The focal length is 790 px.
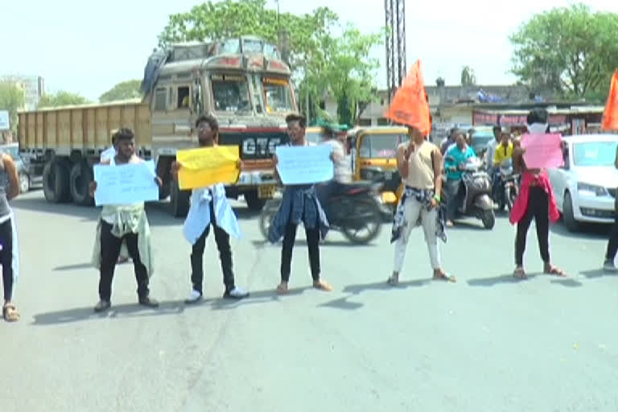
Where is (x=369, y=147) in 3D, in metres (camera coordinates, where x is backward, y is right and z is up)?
(-15.59, 1.20, 1.15)

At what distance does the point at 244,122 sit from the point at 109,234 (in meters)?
7.85

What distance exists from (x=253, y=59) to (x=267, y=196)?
276 cm

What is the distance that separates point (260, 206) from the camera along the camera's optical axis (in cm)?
1722

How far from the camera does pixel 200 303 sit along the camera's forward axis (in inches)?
305

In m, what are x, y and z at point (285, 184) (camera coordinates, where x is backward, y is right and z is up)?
(-8.04, -0.24, 0.22)

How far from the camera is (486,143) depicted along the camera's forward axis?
23656 millimetres

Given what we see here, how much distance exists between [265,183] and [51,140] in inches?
346

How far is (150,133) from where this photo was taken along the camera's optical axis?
16.6 metres

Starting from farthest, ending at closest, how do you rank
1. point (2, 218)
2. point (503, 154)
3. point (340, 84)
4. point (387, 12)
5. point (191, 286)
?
point (340, 84) > point (387, 12) > point (503, 154) > point (191, 286) > point (2, 218)

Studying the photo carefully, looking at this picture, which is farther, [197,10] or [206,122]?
[197,10]

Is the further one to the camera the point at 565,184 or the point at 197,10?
the point at 197,10

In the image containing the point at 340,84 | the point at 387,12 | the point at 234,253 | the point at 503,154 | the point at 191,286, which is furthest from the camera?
the point at 340,84

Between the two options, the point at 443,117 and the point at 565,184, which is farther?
the point at 443,117

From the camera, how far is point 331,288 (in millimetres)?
8305

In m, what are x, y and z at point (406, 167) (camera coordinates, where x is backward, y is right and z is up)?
(-8.30, 1.03, 0.40)

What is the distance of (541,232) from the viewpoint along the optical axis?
8859 mm

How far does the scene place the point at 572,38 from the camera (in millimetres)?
49312

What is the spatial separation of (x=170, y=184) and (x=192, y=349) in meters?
10.1

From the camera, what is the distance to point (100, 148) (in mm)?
18797

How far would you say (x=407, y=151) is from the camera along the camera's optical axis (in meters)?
8.30

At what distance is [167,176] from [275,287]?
8408mm

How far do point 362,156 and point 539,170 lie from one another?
7.02 metres
